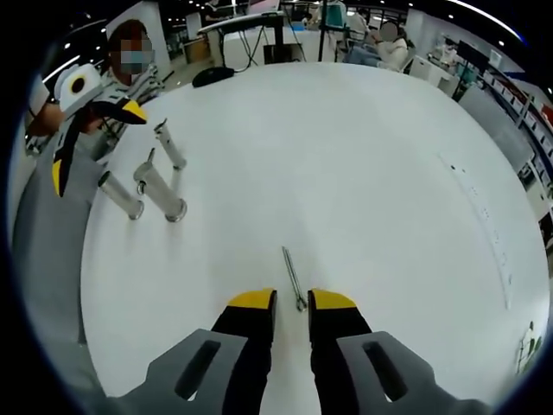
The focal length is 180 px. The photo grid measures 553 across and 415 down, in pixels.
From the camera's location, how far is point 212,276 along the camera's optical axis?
0.439 ft

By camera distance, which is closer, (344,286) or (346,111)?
(344,286)

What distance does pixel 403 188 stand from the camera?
17.6 cm

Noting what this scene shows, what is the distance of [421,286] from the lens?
0.121 meters

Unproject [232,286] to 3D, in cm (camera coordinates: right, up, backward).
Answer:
(-4.1, -6.0, -13.0)

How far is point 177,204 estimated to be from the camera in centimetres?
14.7

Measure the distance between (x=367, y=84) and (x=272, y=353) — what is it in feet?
1.709

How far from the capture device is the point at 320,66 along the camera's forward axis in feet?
1.302

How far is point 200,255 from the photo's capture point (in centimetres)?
14.2

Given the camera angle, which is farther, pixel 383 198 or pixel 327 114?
pixel 327 114

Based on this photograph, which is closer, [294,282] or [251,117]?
[294,282]

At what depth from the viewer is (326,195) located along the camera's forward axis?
0.560 feet

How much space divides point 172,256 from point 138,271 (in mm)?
48

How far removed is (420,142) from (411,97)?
0.250m

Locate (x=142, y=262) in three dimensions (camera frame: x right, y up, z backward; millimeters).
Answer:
(-144, -53, -136)

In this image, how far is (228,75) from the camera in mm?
344

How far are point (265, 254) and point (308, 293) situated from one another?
5.0 cm

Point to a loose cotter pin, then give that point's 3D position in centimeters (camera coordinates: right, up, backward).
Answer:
(292, 272), at (0.5, -4.8, -13.5)
